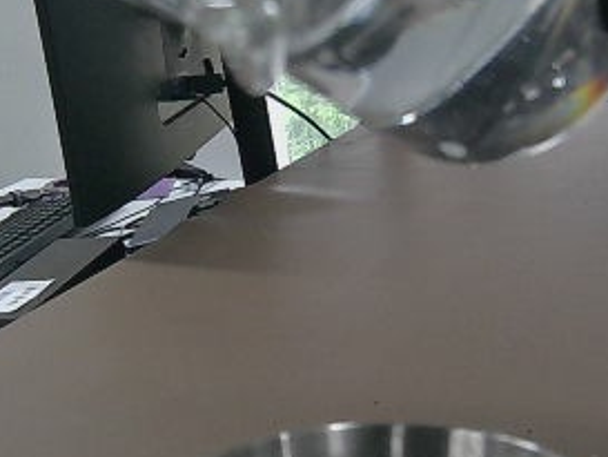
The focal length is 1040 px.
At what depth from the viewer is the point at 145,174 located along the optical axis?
1050 mm

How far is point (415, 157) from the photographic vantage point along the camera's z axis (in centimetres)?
113.6

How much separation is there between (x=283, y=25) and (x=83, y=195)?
828 millimetres

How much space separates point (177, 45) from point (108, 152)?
215mm

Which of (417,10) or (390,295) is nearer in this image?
(417,10)

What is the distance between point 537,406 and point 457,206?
0.393 m

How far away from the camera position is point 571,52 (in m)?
0.129

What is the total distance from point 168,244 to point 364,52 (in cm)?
84.4

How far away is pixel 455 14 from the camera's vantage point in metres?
0.123

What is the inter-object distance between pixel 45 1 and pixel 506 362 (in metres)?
0.501

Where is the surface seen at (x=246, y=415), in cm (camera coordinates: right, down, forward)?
(-3.4, 11.0, 60.4)

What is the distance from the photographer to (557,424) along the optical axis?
0.547 meters

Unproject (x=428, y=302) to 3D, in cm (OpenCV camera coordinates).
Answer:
(8.9, 5.3, 73.7)

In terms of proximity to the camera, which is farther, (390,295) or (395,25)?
(390,295)

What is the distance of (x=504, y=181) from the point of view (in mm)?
1002

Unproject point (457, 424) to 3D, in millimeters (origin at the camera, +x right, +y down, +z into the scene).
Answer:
(84, 107, 561)

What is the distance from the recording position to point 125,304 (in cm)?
81.8

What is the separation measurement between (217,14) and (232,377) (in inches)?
21.35

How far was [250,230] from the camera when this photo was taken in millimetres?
964

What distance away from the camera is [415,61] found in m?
0.123
